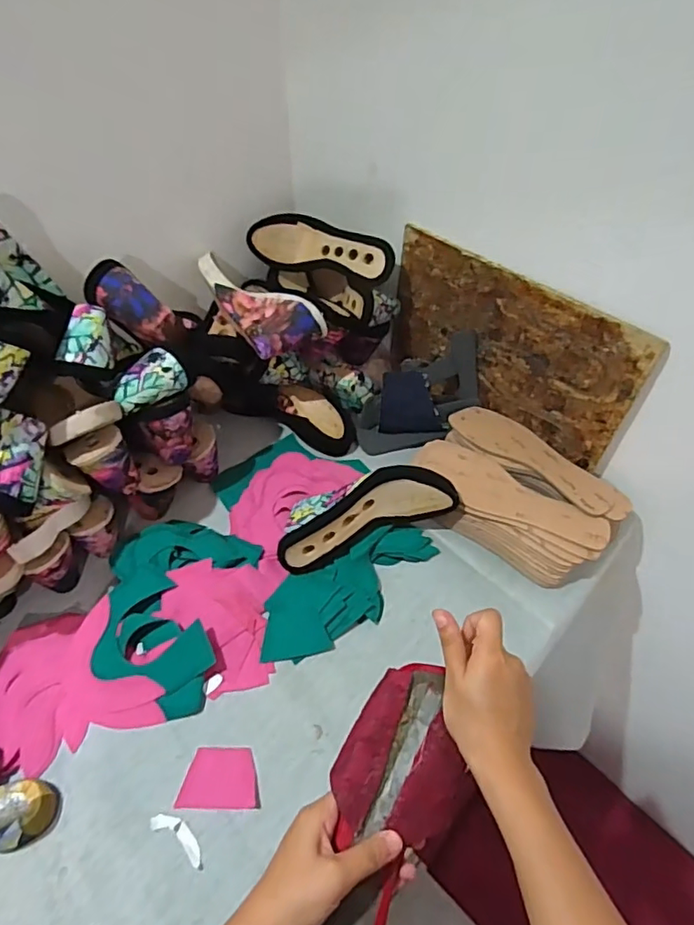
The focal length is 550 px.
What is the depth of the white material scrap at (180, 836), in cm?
50.6
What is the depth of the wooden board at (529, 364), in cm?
74.2
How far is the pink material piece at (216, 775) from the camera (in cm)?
54.0
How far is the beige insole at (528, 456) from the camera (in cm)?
73.8
